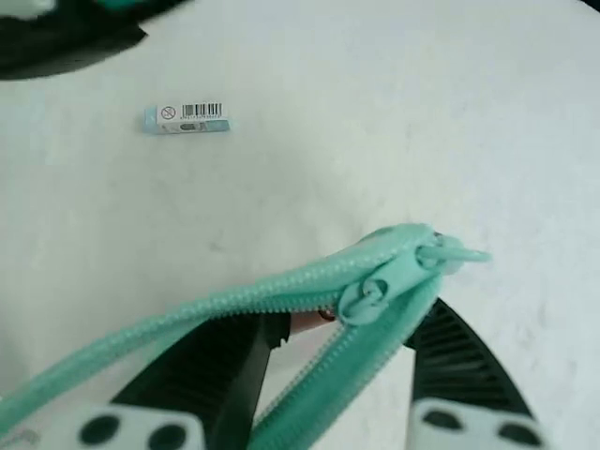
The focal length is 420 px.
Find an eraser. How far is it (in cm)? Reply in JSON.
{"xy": [192, 117], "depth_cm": 28.7}
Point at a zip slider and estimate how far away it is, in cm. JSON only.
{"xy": [366, 299], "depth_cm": 10.3}
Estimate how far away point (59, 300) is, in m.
0.276
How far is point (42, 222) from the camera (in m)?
0.280
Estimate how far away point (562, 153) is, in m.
0.300
